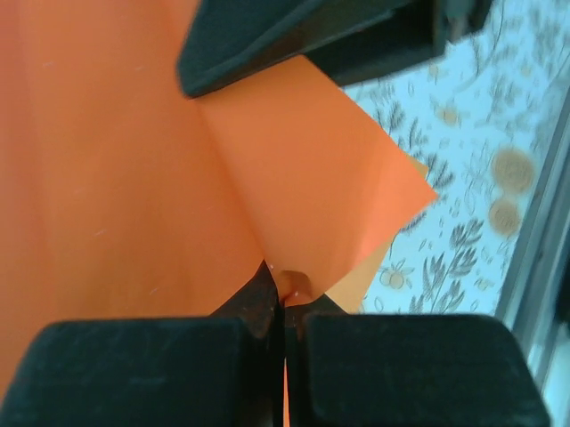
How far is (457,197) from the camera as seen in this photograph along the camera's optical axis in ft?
0.865

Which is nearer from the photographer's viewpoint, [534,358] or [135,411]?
[135,411]

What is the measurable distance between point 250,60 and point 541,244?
0.280 m

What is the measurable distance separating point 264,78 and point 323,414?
0.329 ft

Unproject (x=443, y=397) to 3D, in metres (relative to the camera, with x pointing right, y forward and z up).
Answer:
(0.014, 0.029, -0.015)

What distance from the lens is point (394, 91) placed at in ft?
0.897

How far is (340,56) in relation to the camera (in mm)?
124

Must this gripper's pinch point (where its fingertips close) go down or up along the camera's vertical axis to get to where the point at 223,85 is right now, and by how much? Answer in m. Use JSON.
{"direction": "up", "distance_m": 0.060}

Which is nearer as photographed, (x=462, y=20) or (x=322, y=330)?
(x=322, y=330)

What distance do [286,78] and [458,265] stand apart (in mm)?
208

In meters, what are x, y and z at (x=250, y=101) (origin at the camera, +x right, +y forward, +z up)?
(-0.010, 0.112, 0.036)

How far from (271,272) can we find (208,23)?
80 mm

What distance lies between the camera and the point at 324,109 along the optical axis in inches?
4.29

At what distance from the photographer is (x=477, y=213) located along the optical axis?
0.264 meters

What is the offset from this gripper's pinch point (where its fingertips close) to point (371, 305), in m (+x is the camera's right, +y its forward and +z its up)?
(0.060, 0.087, -0.043)

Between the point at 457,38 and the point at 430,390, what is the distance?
14.2 cm

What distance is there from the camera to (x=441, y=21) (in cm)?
10.8

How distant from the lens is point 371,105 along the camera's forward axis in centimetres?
26.8

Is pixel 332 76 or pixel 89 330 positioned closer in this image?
pixel 89 330

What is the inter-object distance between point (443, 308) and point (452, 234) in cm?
5.4

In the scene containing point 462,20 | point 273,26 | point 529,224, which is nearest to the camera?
point 273,26

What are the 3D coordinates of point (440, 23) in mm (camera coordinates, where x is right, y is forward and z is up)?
(50, 109, 60)

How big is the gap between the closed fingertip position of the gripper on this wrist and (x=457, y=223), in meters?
0.171

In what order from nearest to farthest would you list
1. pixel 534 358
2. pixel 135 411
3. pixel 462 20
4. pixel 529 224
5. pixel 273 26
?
pixel 135 411
pixel 273 26
pixel 462 20
pixel 534 358
pixel 529 224

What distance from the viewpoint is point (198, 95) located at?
0.375 feet

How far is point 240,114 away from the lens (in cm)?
11.3

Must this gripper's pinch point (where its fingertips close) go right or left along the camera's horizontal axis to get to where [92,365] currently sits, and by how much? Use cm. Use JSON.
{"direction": "left", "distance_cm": 1.8}
